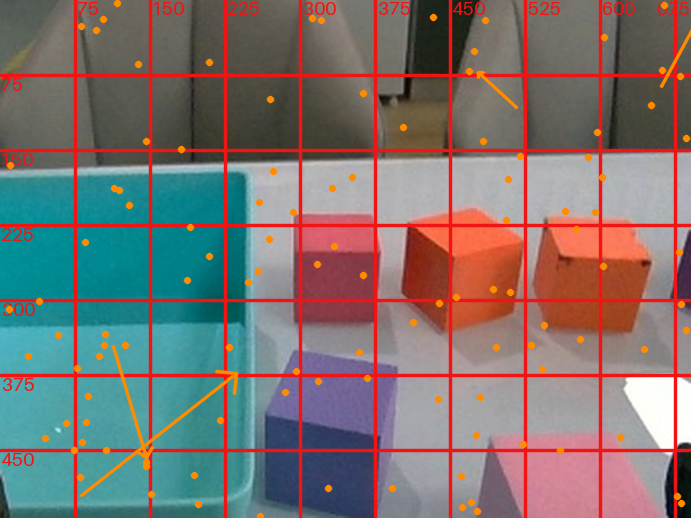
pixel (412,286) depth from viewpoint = 60.1 cm
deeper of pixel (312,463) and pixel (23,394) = pixel (23,394)
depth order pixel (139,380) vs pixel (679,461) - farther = pixel (139,380)
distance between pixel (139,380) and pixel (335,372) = 15.1 cm
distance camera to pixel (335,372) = 42.6 cm
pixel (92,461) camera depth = 44.1 cm
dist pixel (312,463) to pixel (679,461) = 31.4 cm
